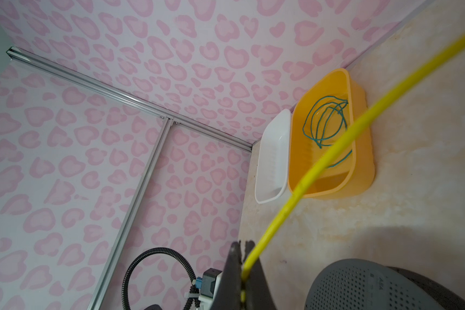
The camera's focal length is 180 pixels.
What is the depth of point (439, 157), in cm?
23.4
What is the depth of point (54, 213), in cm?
58.1
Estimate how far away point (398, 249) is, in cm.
24.2
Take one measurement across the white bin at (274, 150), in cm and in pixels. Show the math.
True size ≈ 23.4 cm
Edge pixels: (272, 200), (273, 119)
Size in the image = √((273 - 272)² + (200 - 119)²) = 81 px
